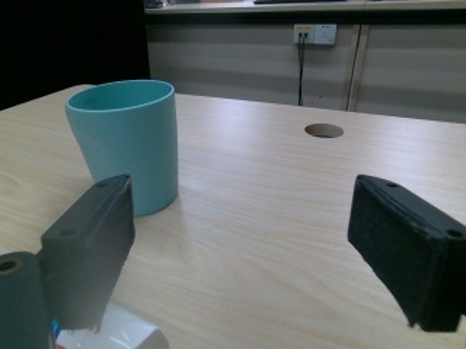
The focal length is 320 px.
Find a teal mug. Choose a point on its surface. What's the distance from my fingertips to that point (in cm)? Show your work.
Where the fingertips would meet: pixel (238, 198), depth: about 11.2 cm
Teal mug: pixel (120, 112), depth: about 22.2 cm
Forward = object depth - fingertip depth = 22.2 - 11.2 = 11.0 cm
Right of the fingertips: about -7.4 cm
Down from the fingertips: about -5.2 cm
Straight-line distance = sqrt(forward^2 + right^2 + down^2) = sqrt(11.0^2 + (-7.4)^2 + (-5.2)^2) = 14.2 cm
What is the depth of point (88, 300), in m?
0.069
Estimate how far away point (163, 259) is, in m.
0.233
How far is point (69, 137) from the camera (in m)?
0.449
